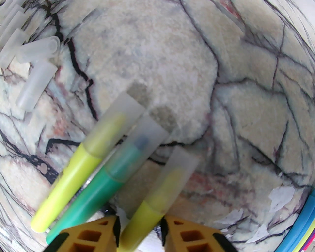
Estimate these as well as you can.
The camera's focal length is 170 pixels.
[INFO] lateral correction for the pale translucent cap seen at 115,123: left
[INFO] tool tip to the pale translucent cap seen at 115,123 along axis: 16 mm
